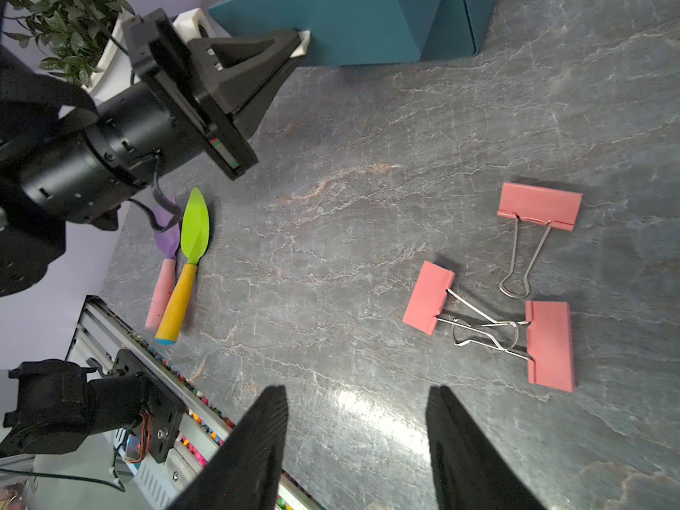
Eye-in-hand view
- how much to nudge the hand left or right for the pink binder clip at <546, 354>
Use inches.
- 4.9 inches right
- Forward distance along the approach axis, fingertips to the pink binder clip at <546, 354>, in inches?
- 3.2 inches
